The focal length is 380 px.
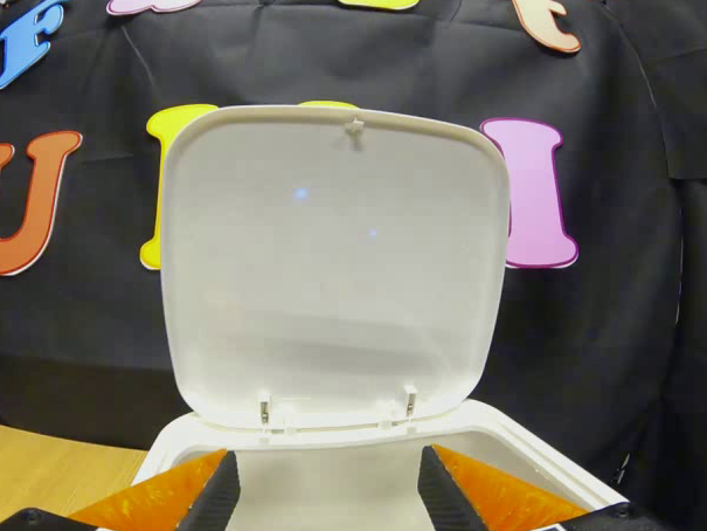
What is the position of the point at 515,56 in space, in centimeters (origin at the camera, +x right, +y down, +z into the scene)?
(32.1, -47.5, 58.0)

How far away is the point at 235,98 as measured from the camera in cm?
49.6

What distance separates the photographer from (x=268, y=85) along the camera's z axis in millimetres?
509

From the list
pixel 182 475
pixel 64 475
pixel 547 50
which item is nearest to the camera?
pixel 182 475

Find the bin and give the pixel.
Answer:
[339,525]

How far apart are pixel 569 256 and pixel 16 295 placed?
0.94 meters

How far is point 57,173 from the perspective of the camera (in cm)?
43.9

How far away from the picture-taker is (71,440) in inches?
17.54

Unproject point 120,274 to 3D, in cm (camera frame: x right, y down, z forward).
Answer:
(-33.2, 0.7, 46.2)

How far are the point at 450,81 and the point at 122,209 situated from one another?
1.919ft

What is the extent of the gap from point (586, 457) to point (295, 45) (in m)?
1.08

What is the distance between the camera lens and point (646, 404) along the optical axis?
569 mm

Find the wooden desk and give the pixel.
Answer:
(0, 478)

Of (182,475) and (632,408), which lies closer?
(182,475)

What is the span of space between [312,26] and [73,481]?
93.3 cm

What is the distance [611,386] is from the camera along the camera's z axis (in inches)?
23.00

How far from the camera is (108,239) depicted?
0.46 metres

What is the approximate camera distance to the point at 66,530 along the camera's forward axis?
0.153 ft

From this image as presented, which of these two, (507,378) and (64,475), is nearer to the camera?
(64,475)
